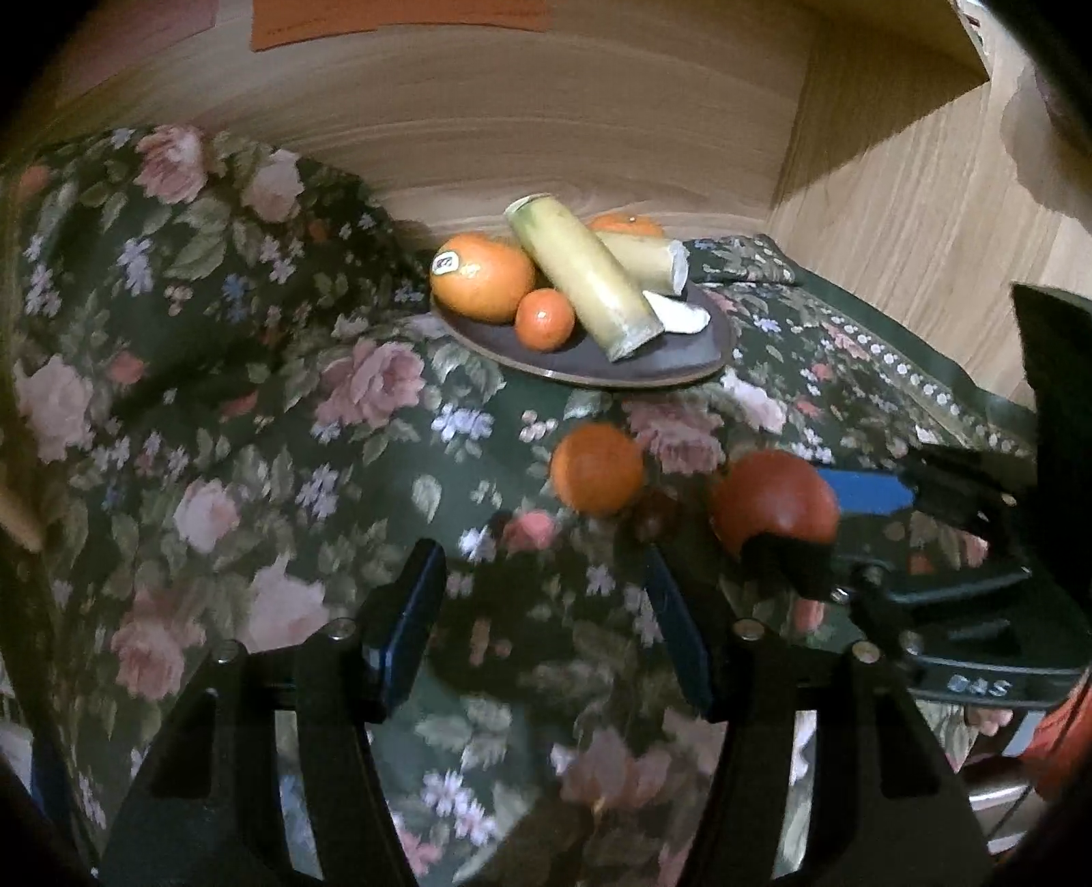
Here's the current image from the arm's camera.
<question>which way does the big dark-red round fruit @ [772, 502] need to move to get to the small loose orange mandarin? left or right?</question>
<answer>left</answer>
<question>if the fingers only open to 4.7 centimetres, is the small loose orange mandarin too wide for them? Yes or no?</question>
<answer>no</answer>
